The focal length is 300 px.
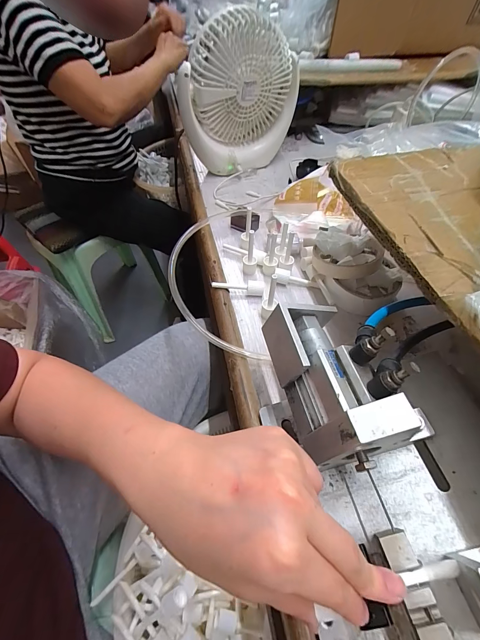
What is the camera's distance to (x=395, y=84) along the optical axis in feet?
2.005

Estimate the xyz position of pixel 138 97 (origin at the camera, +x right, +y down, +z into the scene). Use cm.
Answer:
(-20.2, -44.4, 57.9)

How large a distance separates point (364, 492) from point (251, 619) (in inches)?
9.86

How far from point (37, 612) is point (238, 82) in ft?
2.189

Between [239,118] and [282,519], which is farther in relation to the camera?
[239,118]

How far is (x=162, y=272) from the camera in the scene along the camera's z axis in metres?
1.188

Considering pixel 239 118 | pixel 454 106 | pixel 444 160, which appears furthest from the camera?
pixel 454 106

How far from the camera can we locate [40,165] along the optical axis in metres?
0.711

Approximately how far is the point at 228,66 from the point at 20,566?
0.625 meters

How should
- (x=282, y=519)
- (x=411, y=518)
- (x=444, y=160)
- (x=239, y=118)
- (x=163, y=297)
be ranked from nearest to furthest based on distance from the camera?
(x=282, y=519)
(x=411, y=518)
(x=444, y=160)
(x=239, y=118)
(x=163, y=297)

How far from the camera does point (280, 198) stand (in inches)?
17.36

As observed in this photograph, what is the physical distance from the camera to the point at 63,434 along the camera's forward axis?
214mm

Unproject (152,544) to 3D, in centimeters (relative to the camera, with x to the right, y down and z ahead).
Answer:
(-10.0, 25.8, 34.3)

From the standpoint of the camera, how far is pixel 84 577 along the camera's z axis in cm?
32.4

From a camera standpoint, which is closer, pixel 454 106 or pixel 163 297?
pixel 454 106

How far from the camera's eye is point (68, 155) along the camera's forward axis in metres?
0.697

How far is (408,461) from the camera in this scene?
0.217 metres

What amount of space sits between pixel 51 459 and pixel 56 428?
156mm

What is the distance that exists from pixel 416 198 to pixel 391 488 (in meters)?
0.245

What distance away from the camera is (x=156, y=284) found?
1339 millimetres

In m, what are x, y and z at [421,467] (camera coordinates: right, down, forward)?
(0.130, 0.105, 0.214)

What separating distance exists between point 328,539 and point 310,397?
0.093m

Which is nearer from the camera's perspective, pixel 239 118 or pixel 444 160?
pixel 444 160
